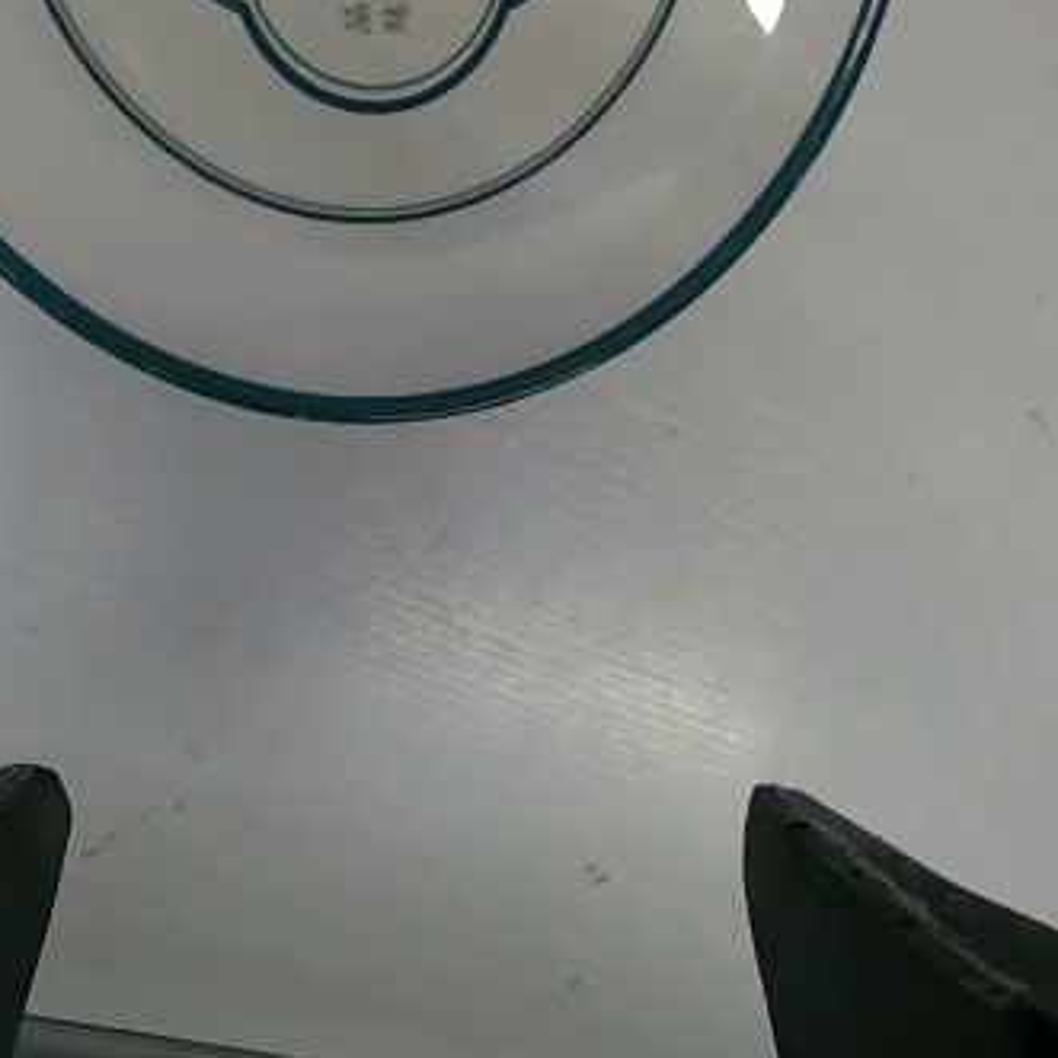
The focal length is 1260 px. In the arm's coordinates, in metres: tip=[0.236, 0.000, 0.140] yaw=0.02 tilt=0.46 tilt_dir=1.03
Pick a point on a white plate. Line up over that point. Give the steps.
White plate: pixel (330, 148)
Going straight down, the gripper lands at: (264, 451)
Gap right in the picture ≈ 0.015 m
Gap up in the picture ≈ 0.059 m
Picture right, in the arm's axes = (cos(yaw), sin(yaw)) = (cos(0.02), sin(0.02)) = (1.000, 0.020)
Picture up, in the arm's axes = (-sin(yaw), cos(yaw)) = (-0.020, 1.000)
Move = gap right × picture right + gap up × picture up = 0.015 × (1.000, 0.020) + 0.059 × (-0.020, 1.000) = (0.014, 0.059) m
Goal = tip + move = (0.236, 0.000) + (0.014, 0.059) = (0.250, 0.059) m
Length of the move = √(0.014² + 0.059²) = 0.061 m
Already lined up (within 0.02 m)? 0.061 ≥ 0.02, so no
